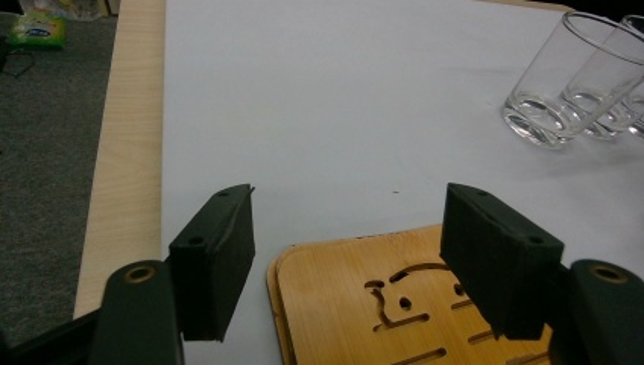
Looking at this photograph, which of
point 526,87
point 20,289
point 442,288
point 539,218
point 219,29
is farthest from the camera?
point 20,289

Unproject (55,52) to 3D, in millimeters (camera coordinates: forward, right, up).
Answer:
(1224, -995, 490)

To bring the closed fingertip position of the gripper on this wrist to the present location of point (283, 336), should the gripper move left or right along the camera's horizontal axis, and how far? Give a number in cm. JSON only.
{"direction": "left", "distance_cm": 2.6}

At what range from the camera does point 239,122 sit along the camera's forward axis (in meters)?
0.225

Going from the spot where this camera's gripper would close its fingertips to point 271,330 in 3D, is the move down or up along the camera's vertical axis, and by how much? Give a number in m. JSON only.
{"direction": "down", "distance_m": 0.058}

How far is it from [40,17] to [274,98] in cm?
160.4

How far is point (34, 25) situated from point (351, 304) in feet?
5.553

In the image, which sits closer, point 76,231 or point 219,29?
point 219,29

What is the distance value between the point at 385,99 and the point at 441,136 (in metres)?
0.056

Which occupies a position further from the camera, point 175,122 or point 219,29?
point 219,29

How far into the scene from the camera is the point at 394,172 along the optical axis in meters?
0.225

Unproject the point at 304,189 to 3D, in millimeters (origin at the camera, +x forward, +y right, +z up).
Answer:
(200, -10, -4)

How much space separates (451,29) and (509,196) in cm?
26.4

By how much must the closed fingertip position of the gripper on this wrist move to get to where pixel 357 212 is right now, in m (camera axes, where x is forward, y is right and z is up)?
(0.084, 0.012, -0.010)

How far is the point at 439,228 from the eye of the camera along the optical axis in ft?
0.613

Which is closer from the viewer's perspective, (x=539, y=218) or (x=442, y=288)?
(x=442, y=288)

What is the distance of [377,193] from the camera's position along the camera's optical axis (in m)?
0.210

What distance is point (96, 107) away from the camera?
3.583 ft

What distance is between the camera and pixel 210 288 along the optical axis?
0.232 ft

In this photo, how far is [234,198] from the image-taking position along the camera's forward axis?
92 millimetres

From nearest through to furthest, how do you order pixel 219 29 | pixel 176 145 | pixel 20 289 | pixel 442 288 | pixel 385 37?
pixel 442 288 < pixel 176 145 < pixel 219 29 < pixel 385 37 < pixel 20 289

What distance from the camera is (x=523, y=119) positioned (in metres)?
0.281

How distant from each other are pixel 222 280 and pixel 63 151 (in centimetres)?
114.8

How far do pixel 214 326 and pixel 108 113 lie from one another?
8.64 inches

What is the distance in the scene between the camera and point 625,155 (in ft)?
0.986

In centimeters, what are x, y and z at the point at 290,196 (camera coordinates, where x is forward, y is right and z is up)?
(19.5, -1.8, -0.8)

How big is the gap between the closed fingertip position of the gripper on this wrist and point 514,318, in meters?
0.058
